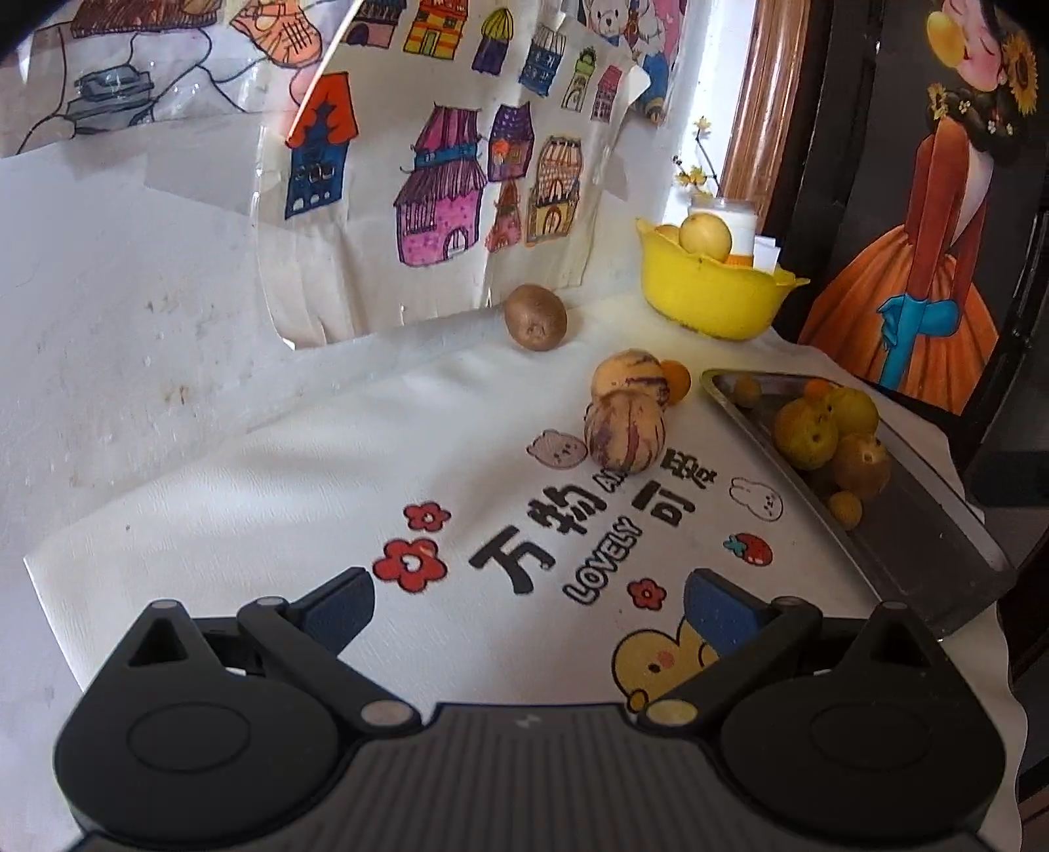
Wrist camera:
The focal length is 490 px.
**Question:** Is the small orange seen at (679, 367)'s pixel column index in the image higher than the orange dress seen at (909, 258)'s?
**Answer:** no

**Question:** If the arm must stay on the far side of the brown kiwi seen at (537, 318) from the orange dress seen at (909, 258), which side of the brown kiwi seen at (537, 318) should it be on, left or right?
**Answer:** left

